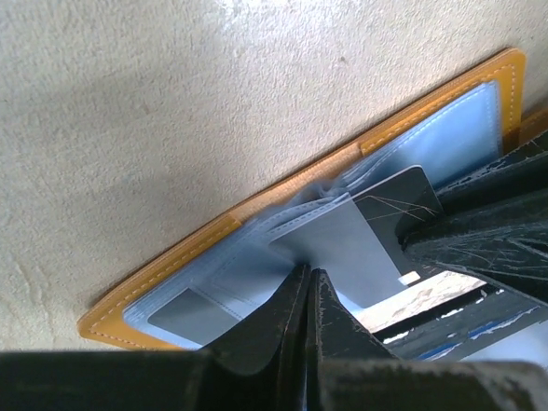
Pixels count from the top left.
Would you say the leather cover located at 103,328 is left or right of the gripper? left
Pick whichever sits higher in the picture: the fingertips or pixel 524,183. pixel 524,183
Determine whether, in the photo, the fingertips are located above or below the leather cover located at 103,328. above
